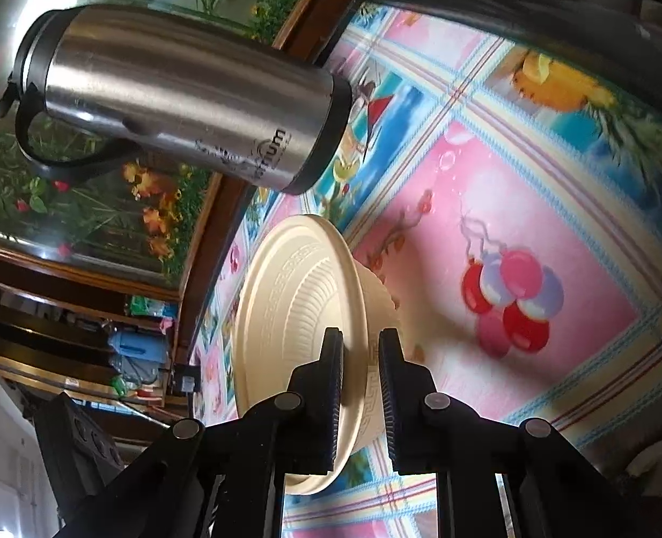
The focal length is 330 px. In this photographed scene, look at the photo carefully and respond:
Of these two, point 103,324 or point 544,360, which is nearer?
point 544,360

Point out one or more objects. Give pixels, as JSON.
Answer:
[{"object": "cream bowl", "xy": [376, 293]}]

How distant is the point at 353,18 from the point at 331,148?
0.182 metres

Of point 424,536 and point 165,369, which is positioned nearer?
point 424,536

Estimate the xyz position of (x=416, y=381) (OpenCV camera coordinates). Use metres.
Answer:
(0.023, 0.031, 0.085)

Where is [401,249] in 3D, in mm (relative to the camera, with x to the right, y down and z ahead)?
(36, -10, 169)

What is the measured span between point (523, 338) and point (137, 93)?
273 mm

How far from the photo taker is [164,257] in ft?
4.433

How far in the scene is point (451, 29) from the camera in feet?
0.519

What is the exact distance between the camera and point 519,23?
0.110 meters

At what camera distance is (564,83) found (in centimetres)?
9.4

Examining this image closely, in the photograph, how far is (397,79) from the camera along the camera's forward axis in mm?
201

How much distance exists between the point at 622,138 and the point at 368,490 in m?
0.199

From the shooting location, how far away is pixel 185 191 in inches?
45.33

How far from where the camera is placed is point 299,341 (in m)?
0.216

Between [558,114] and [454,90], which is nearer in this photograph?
[558,114]

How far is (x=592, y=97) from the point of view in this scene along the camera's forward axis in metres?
0.083

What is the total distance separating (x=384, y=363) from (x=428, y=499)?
81 mm
